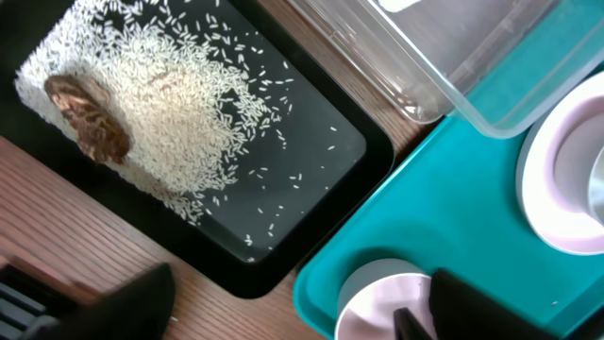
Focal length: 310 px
The forward distance from the fingertips along the tool axis to the brown food scrap at pixel column 104, row 143 is 146 millimetres.
Centering the tool tip on the black tray at pixel column 343, row 171 calls for a sideways translation of 37 millimetres to the right.
The lateral shift required before the jaws line up with the brown food scrap at pixel column 104, row 143 is 151 millimetres to the left.
Relative to the camera, the black tray at pixel column 343, row 171 sits at a depth of 284 millimetres.
